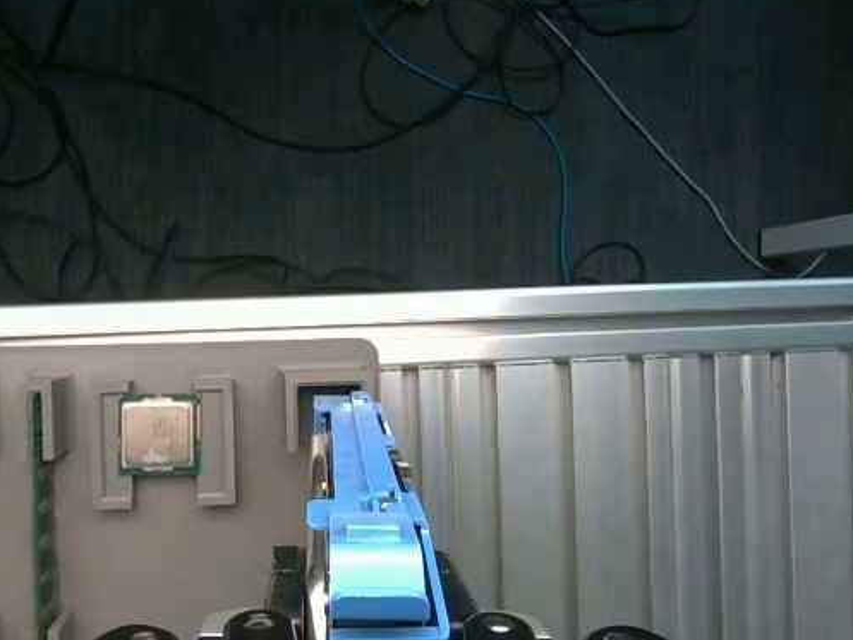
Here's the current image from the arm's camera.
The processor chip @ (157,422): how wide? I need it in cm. Maybe 3cm.
